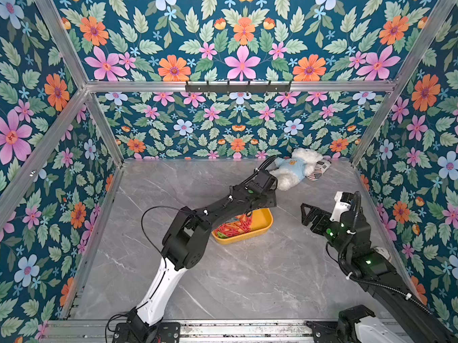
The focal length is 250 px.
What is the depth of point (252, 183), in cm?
79.2
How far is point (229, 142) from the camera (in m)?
1.18
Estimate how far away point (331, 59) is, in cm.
88.6
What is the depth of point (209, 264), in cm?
90.1
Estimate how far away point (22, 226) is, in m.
0.70
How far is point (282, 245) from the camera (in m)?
0.94
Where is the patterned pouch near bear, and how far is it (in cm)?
(321, 165), 115.9 cm
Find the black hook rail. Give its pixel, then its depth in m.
(192, 87), 0.934 m
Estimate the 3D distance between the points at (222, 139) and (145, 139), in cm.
36.0
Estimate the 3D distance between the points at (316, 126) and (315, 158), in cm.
15.0
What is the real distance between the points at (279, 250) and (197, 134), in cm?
62.3
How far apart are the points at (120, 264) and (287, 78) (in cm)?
93.6
